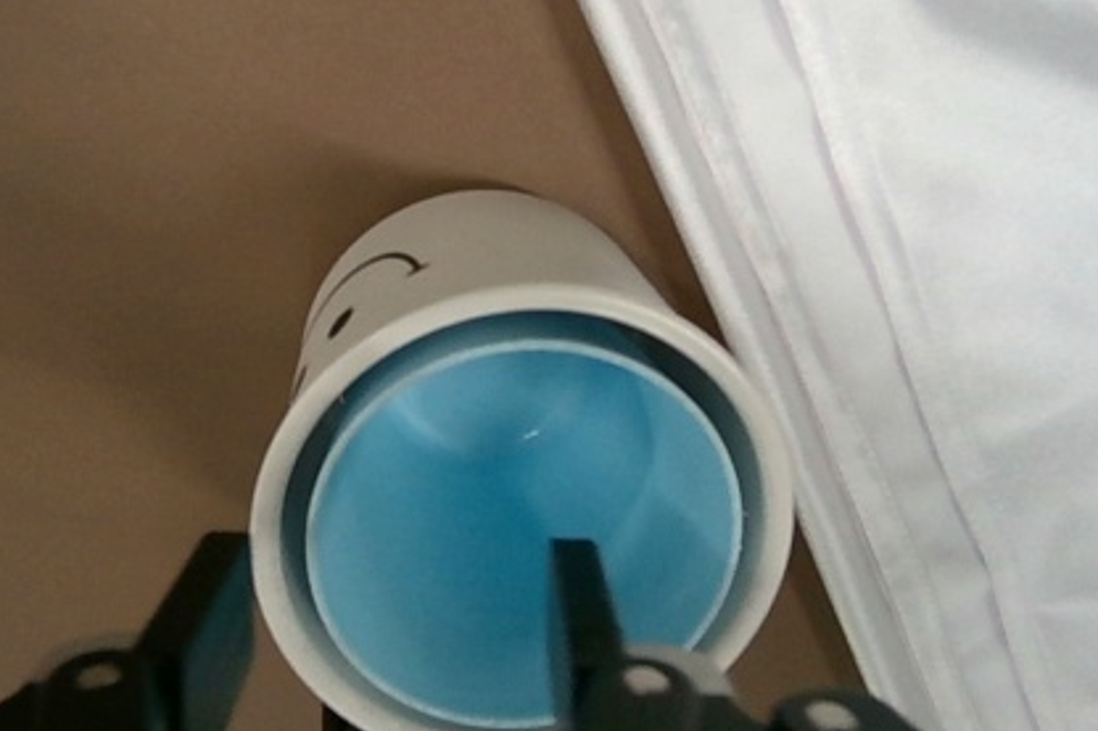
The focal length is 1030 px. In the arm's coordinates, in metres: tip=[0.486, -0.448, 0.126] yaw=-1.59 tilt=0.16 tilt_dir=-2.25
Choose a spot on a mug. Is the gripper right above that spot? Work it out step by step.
Mug: pixel (455, 249)
Where the gripper would land: (370, 380)
Error right in the picture ≈ 0.015 m
Error up in the picture ≈ 0.051 m
Picture right, in the arm's axes = (cos(yaw), sin(yaw)) = (cos(-1.59), sin(-1.59)) = (-0.019, -1.000)
Picture up, in the arm's axes = (-sin(yaw), cos(yaw)) = (1.000, -0.019)
Move = error right × picture right + error up × picture up = 0.015 × (-0.019, -1.000) + 0.051 × (1.000, -0.019) = (0.051, -0.016) m
Target = tip + move = (0.486, -0.448) + (0.051, -0.016) = (0.537, -0.464) m
Length of the move = √(0.051² + (-0.016)²) = 0.053 m
Lined up (within 0.02 m)? 0.053 ≥ 0.02, so no
